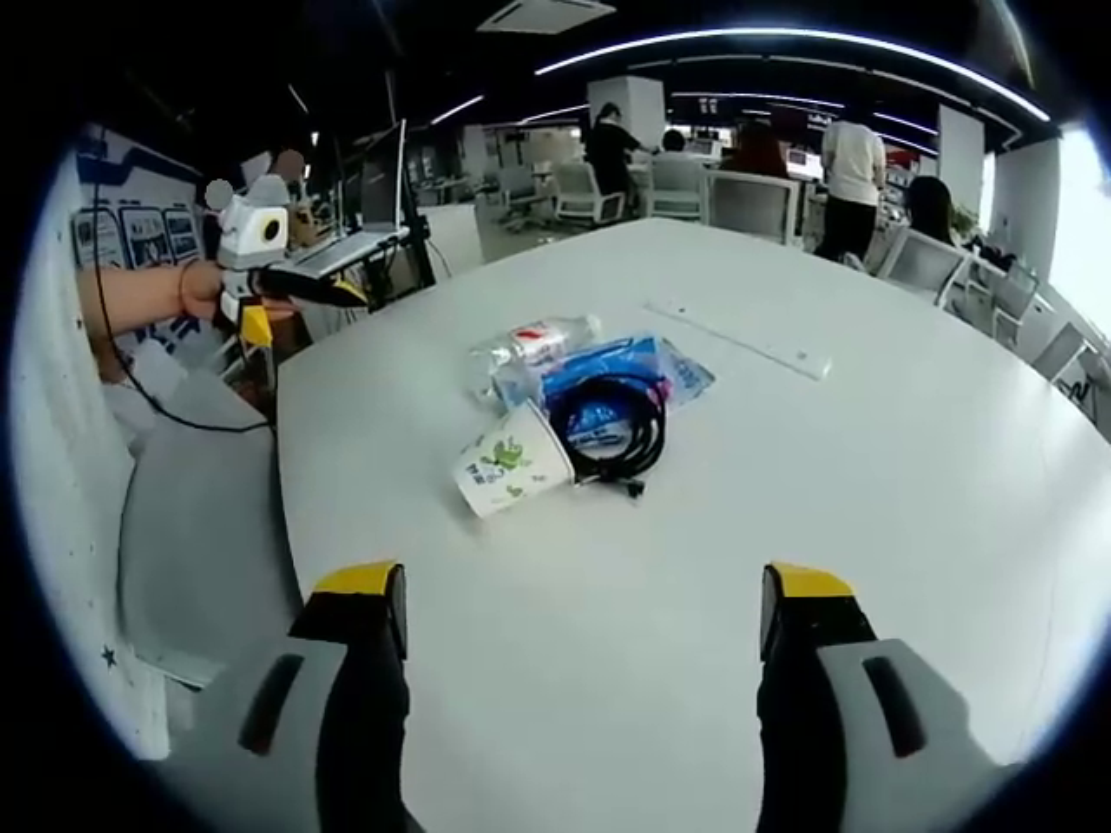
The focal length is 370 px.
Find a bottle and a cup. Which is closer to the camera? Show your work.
Bottle: at (530, 342), depth ≈ 39.9 cm
Cup: at (511, 465), depth ≈ 25.9 cm
Comparison: 25.9 < 39.9
Answer: cup
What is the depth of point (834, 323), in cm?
48.8
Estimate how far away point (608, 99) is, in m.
4.213
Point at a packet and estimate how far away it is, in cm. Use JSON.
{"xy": [648, 370], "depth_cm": 36.6}
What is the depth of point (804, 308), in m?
0.531
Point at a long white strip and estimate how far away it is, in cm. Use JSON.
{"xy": [736, 341], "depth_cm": 45.9}
